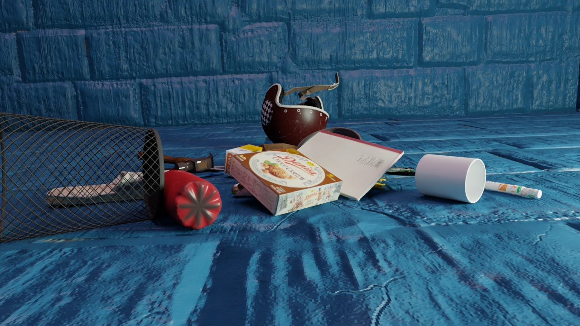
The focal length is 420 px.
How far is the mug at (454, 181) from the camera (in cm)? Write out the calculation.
Opposite edges: (414, 174), (486, 181)
Physical span across the view ~ 12.5 cm
Span in pixels = sqrt((486 - 414)**2 + (181 - 174)**2) = 72 px
Distance from the camera = focal length * physical span / span in pixels = 420 * 12.5 / 72 = 72.9 cm
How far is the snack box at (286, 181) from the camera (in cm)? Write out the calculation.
Opposite edges: (232, 158), (338, 196)
Physical span across the view ~ 20.0 cm
Span in pixels = sqrt((338 - 232)**2 + (196 - 158)**2) = 113 px
Distance from the camera = focal length * physical span / span in pixels = 420 * 20.0 / 113 = 74.3 cm
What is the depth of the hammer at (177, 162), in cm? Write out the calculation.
Opposite edges: (137, 157), (213, 159)
Physical span across the view ~ 19.7 cm
Span in pixels = sqrt((213 - 137)**2 + (159 - 157)**2) = 76 px
Distance from the camera = focal length * physical span / span in pixels = 420 * 19.7 / 76 = 108.9 cm
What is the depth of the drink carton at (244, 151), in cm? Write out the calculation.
Opposite edges: (225, 174), (261, 146)
Physical span across the view ~ 11.2 cm
Span in pixels = sqrt((261 - 225)**2 + (174 - 146)**2) = 46 px
Distance from the camera = focal length * physical span / span in pixels = 420 * 11.2 / 46 = 102.3 cm
